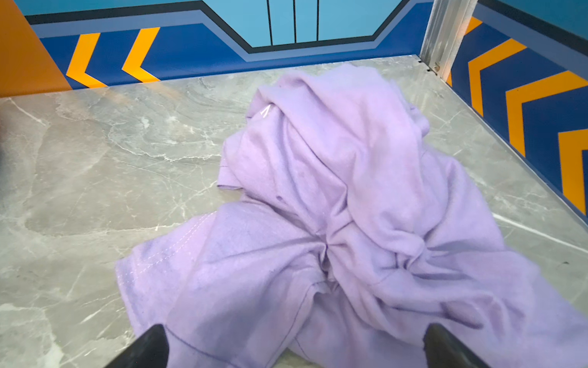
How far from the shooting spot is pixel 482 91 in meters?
0.366

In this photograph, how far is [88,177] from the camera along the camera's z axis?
256 millimetres

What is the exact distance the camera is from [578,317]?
140 mm

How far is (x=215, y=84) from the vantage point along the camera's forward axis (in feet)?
1.207

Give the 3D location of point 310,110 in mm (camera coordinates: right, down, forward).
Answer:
(11, -47, 178)

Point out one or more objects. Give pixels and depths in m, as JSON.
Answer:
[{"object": "cloth", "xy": [334, 213], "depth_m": 0.150}, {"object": "chevron-striped blue wall", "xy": [574, 125], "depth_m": 0.259}]

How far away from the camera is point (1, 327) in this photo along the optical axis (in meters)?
0.169

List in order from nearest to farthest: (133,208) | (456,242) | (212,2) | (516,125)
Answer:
(456,242), (133,208), (516,125), (212,2)

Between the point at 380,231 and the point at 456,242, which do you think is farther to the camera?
the point at 456,242

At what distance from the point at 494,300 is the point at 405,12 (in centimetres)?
42.0

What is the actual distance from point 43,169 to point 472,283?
376 millimetres

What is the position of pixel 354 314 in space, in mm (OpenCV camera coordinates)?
(33, 65, 137)

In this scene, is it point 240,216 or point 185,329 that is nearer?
point 185,329

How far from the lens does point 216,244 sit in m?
0.154

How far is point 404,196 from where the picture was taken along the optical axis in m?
0.132

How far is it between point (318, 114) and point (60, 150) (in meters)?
0.296

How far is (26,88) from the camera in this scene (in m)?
0.409

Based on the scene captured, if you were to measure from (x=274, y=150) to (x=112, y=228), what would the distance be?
15.4cm
